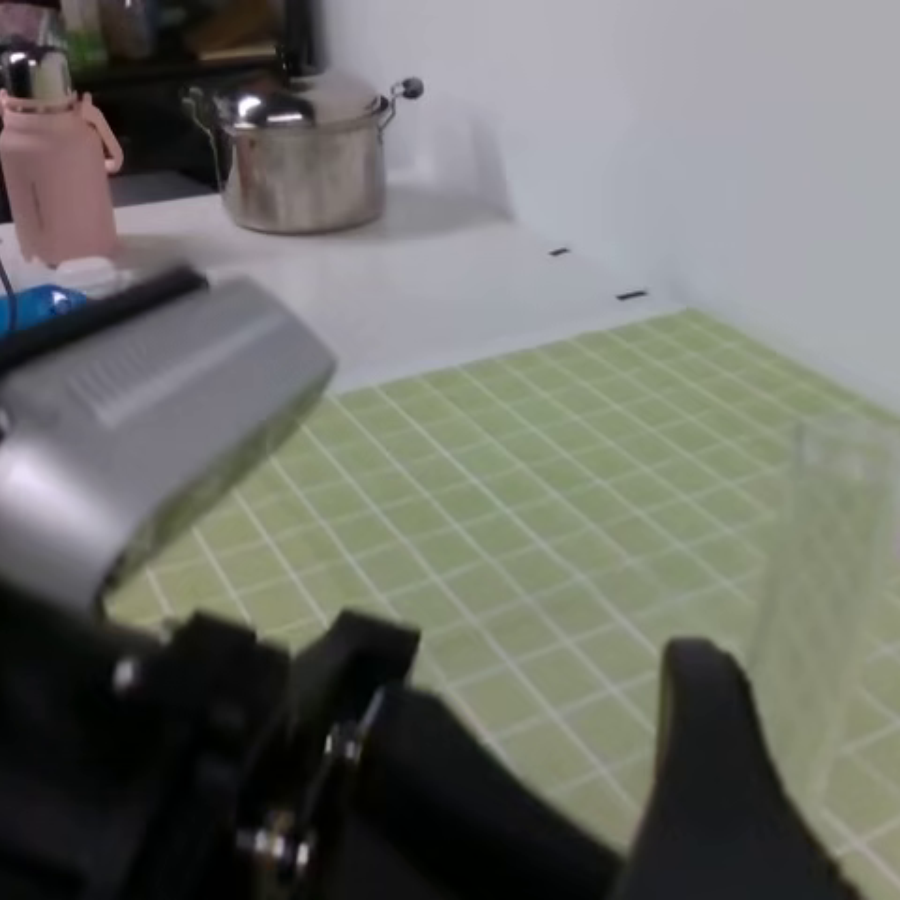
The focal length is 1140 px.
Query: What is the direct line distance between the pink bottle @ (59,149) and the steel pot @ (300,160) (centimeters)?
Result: 25.6 centimeters
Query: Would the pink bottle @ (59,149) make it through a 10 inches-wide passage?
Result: yes
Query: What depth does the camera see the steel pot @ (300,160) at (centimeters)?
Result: 129.6 centimeters
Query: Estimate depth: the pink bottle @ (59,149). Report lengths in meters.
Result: 1.193 meters
